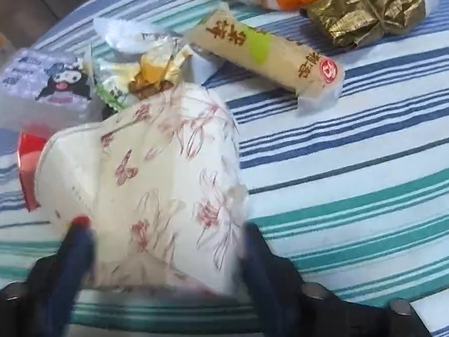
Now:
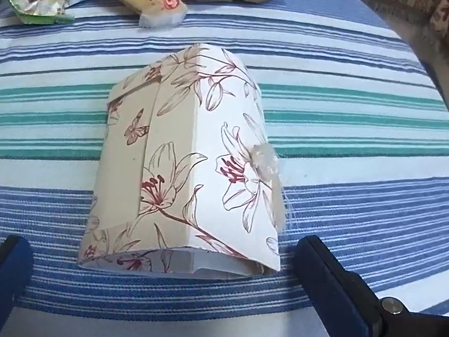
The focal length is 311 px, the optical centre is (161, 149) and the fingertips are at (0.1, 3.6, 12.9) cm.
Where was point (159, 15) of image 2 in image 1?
[321, 94]
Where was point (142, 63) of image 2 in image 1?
[322, 171]
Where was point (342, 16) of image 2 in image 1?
out of view
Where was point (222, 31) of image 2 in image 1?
[391, 89]
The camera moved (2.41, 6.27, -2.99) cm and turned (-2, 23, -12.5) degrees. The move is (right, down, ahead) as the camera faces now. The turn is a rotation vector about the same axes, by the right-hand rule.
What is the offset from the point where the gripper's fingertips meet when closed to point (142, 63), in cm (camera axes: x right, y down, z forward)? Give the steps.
Match in image 1: (322, 171)
Lens distortion: significant, but it mostly cancels in the depth
Corrected for the turn = (322, 171) rotated by (2, -23, 12.5) degrees = (179, 176)
Parallax in y = 176 - 63 = 113 px
Pixels from centre = 176 - 149 = 27 px
Depth = (focal length * move down - pixels from centre * move ahead) / parallax = (311 * 6.27 - 27 * (-2.99)) / 113 = (1949.97 - (-80.73)) / 113 = 2030.7 / 113 = 18.0 cm
Right of the camera = (x - centre x) * depth / focal length = (142 - 161) * 18.0 / 311 = -1.1 cm
Down from the camera = (y - centre y) * depth / focal length = (63 - 149) * 18.0 / 311 = -5.0 cm
Offset = (right, down, depth) - fingertips = (-1.1, -5.0, 18.0) - (0.1, 3.6, 12.9) = (-1.2, -8.6, 5.1) cm
If I closed now, would that point be between the fingertips? no
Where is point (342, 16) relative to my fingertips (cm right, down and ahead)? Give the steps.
Match in image 1: out of view, so can't triangulate
Depth by eye ~ 21.3 cm
Right of the camera ~ 15.3 cm
Down from the camera ~ -11.2 cm
Offset = (right, down, depth) - fingertips = (15.3, -11.2, 21.3) - (0.1, 3.6, 12.9) = (15.2, -14.8, 8.4) cm
If I closed now, would that point be between the fingertips? no
